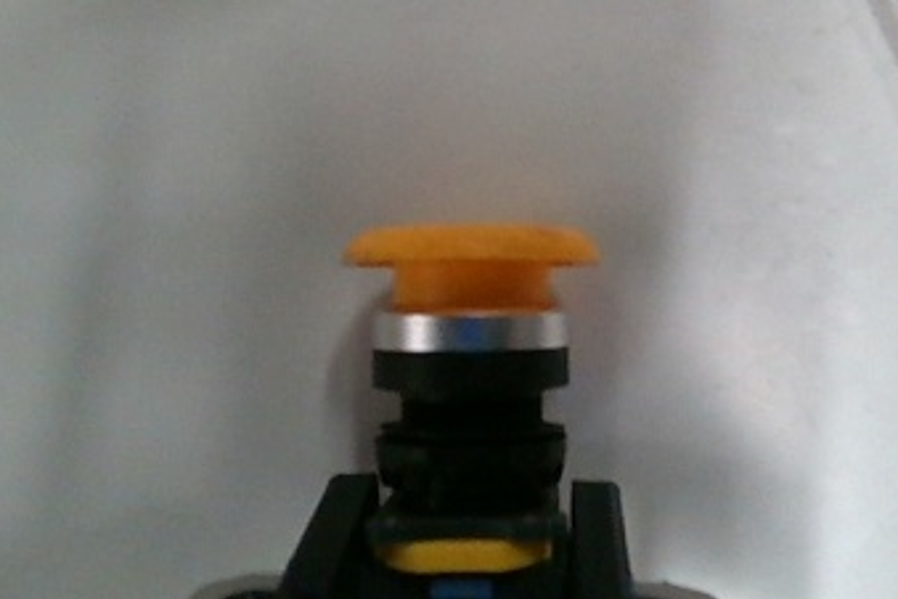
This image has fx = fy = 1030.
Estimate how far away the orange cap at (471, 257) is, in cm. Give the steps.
Actual size: about 1.2 cm
Edge pixels: (471, 226), (471, 311)
Size in pixels = 311 - 226 = 85 px
Distance from the camera = focal length * actual size / size in pixels = 1030 * 1.2 / 85 = 14.5 cm
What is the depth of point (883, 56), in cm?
17.9
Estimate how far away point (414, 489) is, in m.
0.14
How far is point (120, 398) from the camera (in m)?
0.17
